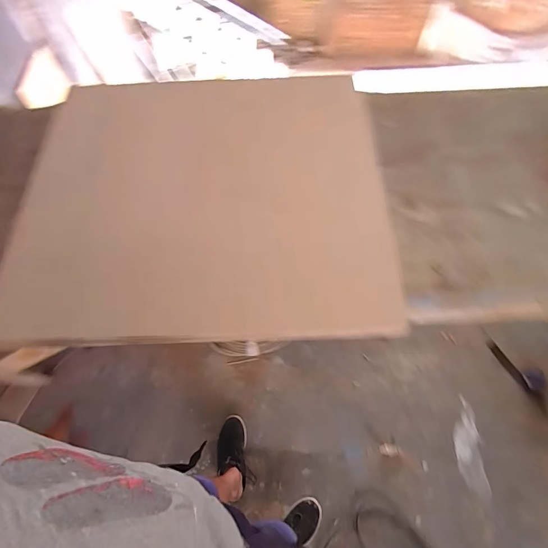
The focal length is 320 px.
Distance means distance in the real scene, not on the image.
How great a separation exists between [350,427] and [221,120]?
46.26 inches

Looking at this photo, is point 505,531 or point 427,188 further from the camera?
point 505,531

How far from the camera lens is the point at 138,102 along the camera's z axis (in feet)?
2.671

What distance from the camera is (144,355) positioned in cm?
140.8

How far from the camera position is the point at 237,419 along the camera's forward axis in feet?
4.220

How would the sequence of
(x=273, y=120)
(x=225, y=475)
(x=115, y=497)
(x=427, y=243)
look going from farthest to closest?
(x=225, y=475) > (x=273, y=120) > (x=427, y=243) > (x=115, y=497)

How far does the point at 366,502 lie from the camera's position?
113.3 centimetres

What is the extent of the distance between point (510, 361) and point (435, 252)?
38.01 inches

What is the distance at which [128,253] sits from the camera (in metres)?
0.925

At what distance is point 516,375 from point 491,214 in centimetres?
93.1

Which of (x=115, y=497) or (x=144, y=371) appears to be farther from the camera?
(x=144, y=371)

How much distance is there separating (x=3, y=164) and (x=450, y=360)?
1655 millimetres

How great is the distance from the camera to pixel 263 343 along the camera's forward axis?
4.553 feet

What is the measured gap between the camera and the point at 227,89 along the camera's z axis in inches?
33.49

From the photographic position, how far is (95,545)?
7.51 inches

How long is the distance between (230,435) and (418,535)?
2.411 ft

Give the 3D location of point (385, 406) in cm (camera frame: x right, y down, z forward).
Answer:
(45.1, 53.7, 130.3)

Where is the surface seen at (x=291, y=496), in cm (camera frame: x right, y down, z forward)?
(6.4, 80.9, 117.0)

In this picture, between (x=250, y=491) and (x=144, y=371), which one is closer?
(x=250, y=491)

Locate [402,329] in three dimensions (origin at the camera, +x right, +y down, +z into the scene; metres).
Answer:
(0.232, 0.101, 0.581)

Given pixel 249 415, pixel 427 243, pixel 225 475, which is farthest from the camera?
pixel 249 415

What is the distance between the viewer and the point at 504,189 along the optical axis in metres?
0.742

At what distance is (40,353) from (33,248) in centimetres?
36.2
